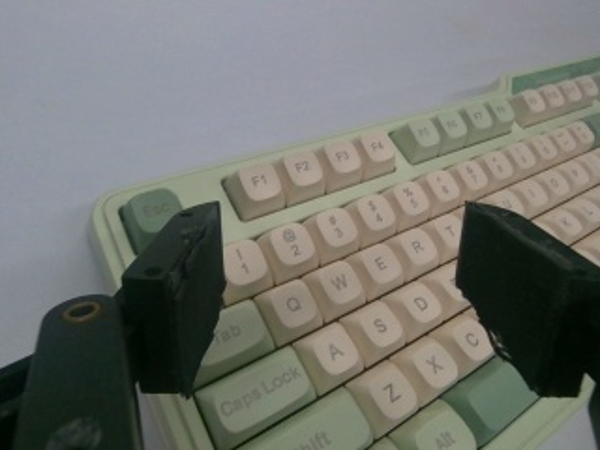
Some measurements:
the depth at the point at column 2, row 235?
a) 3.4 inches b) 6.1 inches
b
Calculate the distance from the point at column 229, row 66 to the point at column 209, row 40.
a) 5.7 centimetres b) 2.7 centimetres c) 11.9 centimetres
b
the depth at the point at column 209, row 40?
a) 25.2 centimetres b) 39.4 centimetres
a
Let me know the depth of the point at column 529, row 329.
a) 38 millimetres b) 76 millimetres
b
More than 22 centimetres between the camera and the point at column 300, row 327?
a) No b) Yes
a
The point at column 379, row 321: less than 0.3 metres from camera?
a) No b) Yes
b
